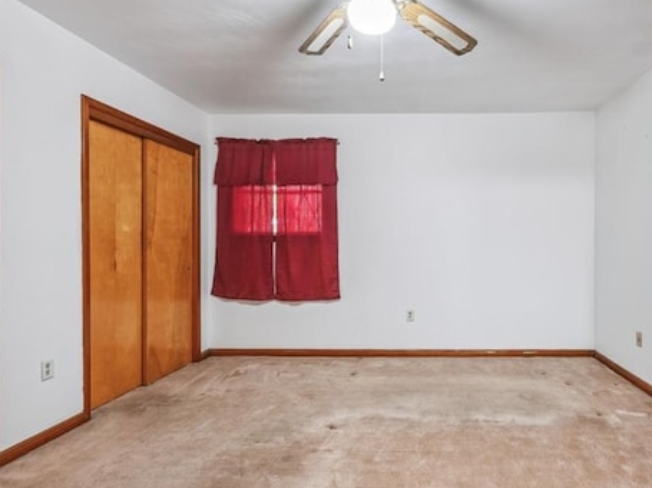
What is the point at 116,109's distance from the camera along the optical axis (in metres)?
3.12

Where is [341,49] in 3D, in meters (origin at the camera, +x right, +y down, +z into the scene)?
(0.10, -1.24, 2.82)

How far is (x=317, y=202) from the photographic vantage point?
431 centimetres

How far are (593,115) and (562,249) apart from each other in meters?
1.33

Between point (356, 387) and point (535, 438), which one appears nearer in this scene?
point (535, 438)

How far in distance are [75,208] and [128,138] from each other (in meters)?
0.83

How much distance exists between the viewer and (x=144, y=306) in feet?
11.6

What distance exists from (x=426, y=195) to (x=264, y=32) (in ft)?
7.67

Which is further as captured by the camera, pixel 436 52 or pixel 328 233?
pixel 328 233

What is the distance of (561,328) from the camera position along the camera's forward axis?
4.23 meters

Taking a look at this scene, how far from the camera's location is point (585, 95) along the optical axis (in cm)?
371

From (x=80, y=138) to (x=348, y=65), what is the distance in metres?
1.81

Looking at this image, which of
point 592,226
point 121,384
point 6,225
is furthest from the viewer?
point 592,226

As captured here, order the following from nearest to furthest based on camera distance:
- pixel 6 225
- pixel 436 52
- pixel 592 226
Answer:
pixel 6 225 → pixel 436 52 → pixel 592 226

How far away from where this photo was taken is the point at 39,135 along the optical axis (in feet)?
8.25

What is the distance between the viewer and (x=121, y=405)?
3.14 metres

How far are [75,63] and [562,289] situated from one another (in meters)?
4.37

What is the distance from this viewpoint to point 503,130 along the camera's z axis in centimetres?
428

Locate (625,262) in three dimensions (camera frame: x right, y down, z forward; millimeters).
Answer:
(2448, 151, 3554)

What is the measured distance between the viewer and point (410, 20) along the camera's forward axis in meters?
1.94

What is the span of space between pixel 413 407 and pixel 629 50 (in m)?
2.75

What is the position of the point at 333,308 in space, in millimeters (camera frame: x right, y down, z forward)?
(77, 638, 4415)

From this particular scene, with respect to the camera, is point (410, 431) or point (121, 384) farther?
point (121, 384)
